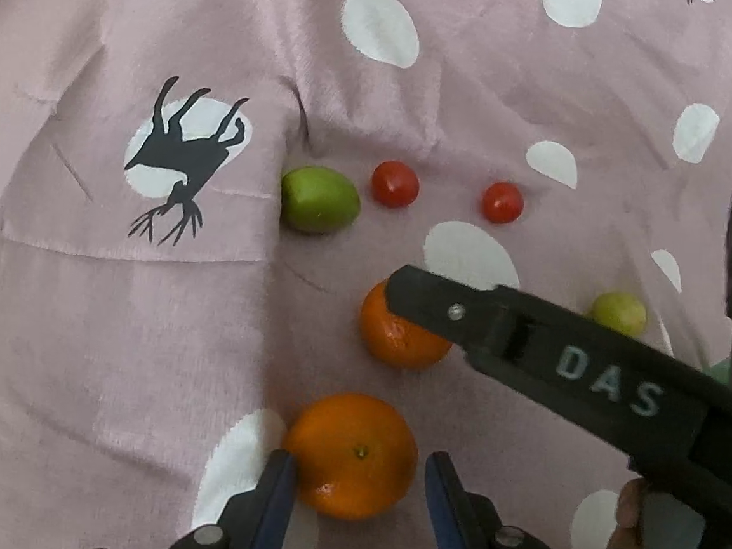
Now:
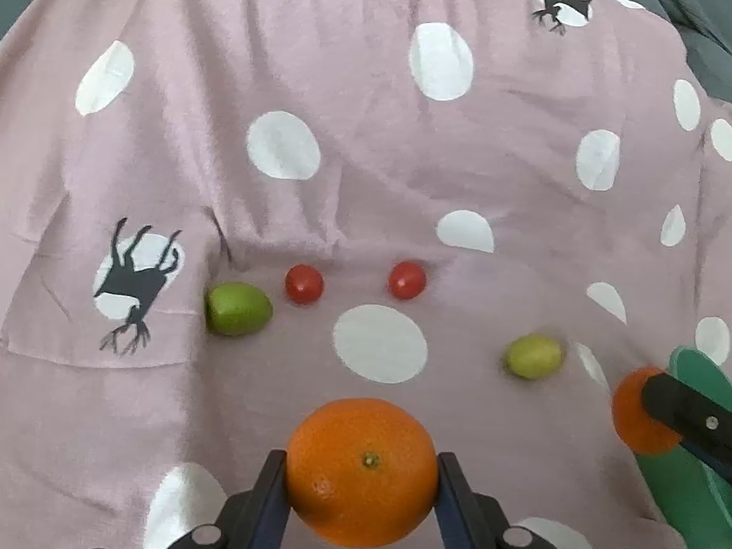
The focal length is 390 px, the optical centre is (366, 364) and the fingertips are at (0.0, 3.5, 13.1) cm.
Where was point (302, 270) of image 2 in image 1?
[394, 168]
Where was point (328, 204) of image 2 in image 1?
[428, 99]
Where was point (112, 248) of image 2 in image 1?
[155, 111]
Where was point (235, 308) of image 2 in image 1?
[318, 197]
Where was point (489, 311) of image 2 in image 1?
[575, 255]
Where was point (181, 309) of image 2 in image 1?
[251, 191]
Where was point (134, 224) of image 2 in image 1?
[188, 85]
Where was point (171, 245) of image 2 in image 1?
[233, 114]
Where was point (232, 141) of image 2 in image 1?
[327, 6]
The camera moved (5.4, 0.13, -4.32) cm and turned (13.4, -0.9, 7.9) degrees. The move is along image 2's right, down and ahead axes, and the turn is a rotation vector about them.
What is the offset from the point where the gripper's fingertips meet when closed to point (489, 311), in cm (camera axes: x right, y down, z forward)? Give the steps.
Match in image 1: (575, 255)
Lens distortion: too large to triangulate
Estimated depth ≈ 32.4 cm
Right of the camera ≈ 10.7 cm
Down from the camera ≈ -4.6 cm
From the fingertips = (right, down, depth) − fingertips = (10.7, -4.6, 32.4) − (0.0, 3.5, 13.1) = (10.7, -8.1, 19.3) cm
If I closed now, would that point be between the fingertips? no
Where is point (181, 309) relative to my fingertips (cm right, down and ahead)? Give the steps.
Match in image 1: (251, 191)
Lens distortion: too large to triangulate
Estimated depth ≈ 21.3 cm
Right of the camera ≈ -11.0 cm
Down from the camera ≈ -3.3 cm
From the fingertips = (right, down, depth) − fingertips = (-11.0, -3.3, 21.3) − (0.0, 3.5, 13.1) = (-11.0, -6.8, 8.2) cm
If I closed now, would that point be between the fingertips? no
